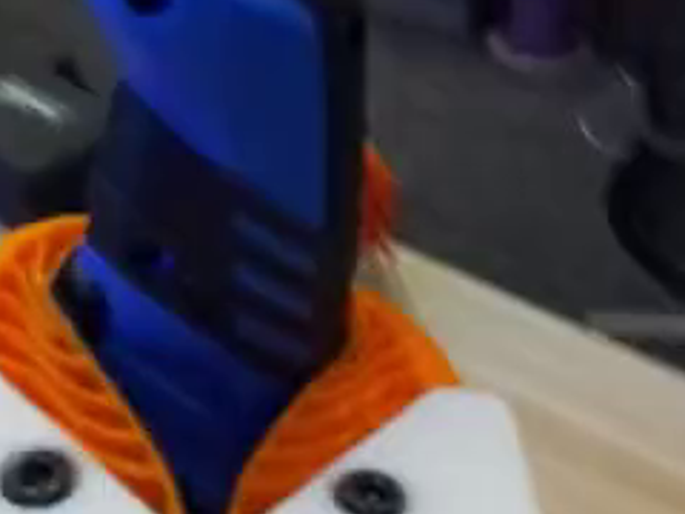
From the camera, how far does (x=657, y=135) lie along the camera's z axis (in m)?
1.74

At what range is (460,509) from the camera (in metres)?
0.13

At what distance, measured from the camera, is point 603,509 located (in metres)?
0.65

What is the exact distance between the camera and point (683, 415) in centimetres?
72.1

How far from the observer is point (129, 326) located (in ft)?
0.52

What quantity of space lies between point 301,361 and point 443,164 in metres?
2.51

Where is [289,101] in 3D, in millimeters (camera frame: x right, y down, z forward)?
(-7, -21, 143)

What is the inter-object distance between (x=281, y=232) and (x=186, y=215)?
1.5 centimetres

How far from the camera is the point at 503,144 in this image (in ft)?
8.95

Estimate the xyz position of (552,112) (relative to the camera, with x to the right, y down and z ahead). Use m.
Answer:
(0.548, -0.389, 2.884)

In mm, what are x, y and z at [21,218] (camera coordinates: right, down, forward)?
(-265, -31, 834)

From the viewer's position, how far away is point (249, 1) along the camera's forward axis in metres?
0.14

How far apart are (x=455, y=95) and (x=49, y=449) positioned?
2.89 m

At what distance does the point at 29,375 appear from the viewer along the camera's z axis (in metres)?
0.14

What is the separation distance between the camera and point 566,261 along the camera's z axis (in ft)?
7.60
